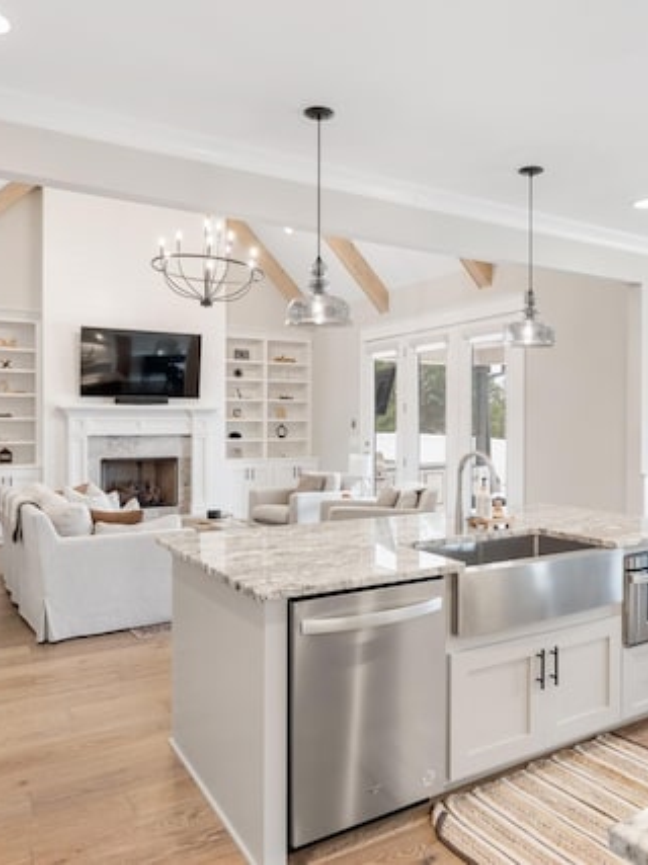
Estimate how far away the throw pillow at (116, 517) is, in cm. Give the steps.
Edge pixels: (91, 516), (143, 516)
Physical size ≈ 37.4 cm
Size in the image = 143 − 91 = 52 px
Focal length ≈ 690 px
Depth = focal length × physical size / size in the image = 690 × 37.4 / 52 = 496.3 cm
